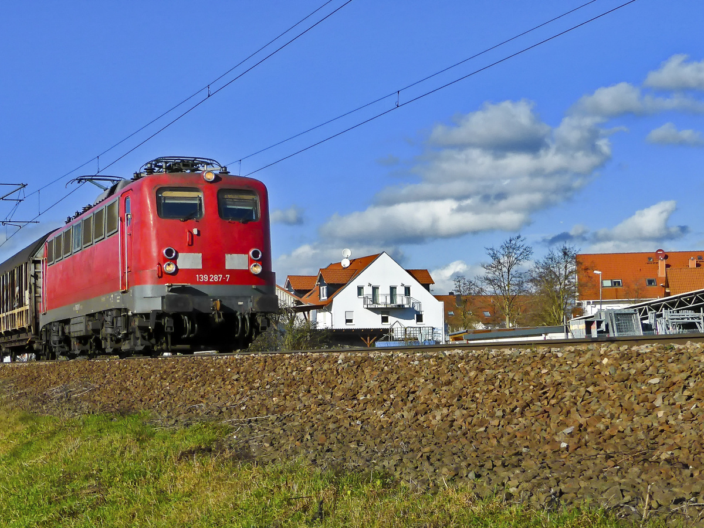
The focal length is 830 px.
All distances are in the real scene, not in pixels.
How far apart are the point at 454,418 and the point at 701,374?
2.08 metres

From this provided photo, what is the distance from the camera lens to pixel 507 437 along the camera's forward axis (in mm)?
6476

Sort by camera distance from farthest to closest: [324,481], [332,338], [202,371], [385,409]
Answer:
[332,338]
[202,371]
[385,409]
[324,481]

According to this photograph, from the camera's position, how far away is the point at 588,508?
14.8 feet

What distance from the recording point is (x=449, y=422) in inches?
287

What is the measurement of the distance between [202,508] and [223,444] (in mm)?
1998

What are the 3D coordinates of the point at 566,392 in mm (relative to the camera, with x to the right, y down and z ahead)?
(1851, 1107, 7181)

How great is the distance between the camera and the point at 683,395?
6.30 meters

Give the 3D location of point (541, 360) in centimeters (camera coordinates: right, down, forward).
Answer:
(198, 101, 872)

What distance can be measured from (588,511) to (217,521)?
2.45 m

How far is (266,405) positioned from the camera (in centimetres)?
970

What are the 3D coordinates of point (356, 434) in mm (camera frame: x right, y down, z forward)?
(39, 1535, 7484)

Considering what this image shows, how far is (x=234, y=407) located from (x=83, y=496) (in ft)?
10.1

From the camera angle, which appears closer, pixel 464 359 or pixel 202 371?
pixel 464 359

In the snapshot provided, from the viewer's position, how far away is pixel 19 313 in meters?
26.5

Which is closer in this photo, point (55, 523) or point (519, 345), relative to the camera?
point (55, 523)

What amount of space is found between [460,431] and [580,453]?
135 centimetres

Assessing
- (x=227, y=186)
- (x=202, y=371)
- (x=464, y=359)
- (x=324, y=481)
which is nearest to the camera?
(x=324, y=481)

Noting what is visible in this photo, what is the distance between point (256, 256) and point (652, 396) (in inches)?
444

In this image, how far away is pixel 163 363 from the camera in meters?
15.2

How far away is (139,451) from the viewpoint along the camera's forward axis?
8096 mm

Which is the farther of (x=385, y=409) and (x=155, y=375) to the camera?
(x=155, y=375)

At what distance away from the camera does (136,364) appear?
1571 cm
